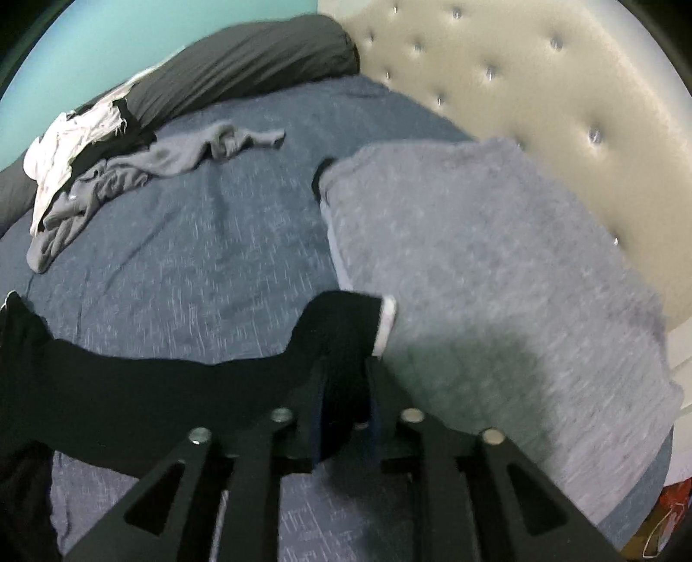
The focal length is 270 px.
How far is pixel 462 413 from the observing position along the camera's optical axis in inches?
3.78

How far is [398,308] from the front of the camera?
0.442ft

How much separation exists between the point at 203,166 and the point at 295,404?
1.365ft

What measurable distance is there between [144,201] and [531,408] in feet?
1.638

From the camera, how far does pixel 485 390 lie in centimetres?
9.9

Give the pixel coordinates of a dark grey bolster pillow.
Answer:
(242,65)

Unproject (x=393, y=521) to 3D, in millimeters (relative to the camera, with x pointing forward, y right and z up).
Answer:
(123, 31, -144)

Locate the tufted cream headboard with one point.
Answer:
(519, 87)

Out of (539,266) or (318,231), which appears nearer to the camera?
(539,266)

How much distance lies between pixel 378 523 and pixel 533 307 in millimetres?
161

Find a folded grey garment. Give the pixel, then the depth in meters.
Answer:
[498, 268], 0.133 meters

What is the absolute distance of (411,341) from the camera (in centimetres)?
12.2

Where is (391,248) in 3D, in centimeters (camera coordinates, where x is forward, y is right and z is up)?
(15.7, 2.7, 2.9)

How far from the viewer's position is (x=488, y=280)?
13.0 cm

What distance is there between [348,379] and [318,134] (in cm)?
40.5

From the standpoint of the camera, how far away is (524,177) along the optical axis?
0.558ft

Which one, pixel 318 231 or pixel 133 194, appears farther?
pixel 133 194

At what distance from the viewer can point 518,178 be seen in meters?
0.170

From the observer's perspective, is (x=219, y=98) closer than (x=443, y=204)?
No

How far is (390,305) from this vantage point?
13.2cm
